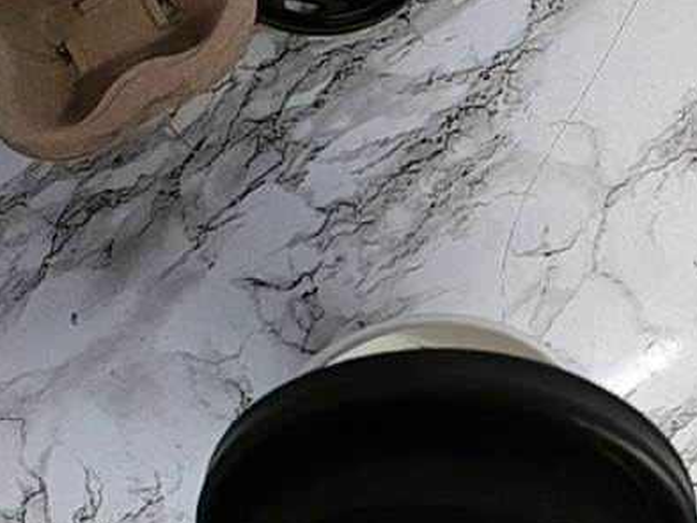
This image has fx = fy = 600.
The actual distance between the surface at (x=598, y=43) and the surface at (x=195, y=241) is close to 20.0cm.
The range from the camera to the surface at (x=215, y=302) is 23.6cm.
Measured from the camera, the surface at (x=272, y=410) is 8.5cm away.
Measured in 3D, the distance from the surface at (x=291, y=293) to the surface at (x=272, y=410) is 15.3cm.
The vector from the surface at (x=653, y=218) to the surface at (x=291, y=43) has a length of 17.8cm.
